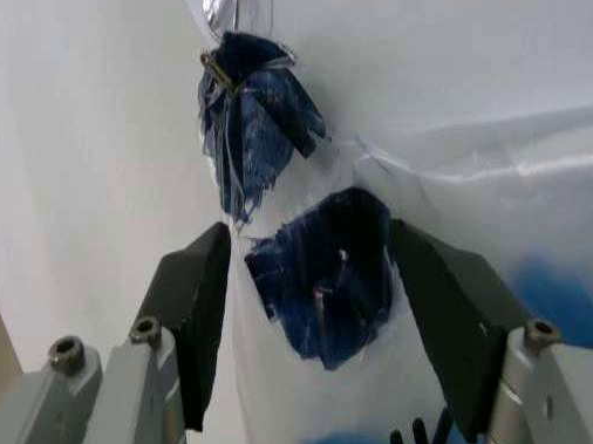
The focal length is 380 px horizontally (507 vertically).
### Depth estimate for the point at 65,89, please.
11.1 inches

### Pick the farther one: the point at 89,46 or the point at 396,417.
the point at 89,46

### How far off is the point at 212,425 from whoever took this picture?
10.0 inches

### Which is the far one, the point at 491,289 or the point at 338,156?
the point at 338,156

### Where along the depth axis is the point at 12,158, counting from the camera?
16.0 inches

